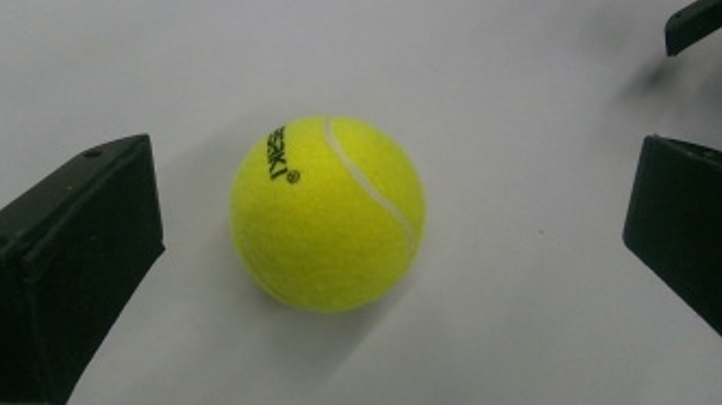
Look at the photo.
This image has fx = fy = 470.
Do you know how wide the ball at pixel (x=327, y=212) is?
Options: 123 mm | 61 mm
61 mm
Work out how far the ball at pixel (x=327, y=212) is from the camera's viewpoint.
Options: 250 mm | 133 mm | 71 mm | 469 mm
133 mm
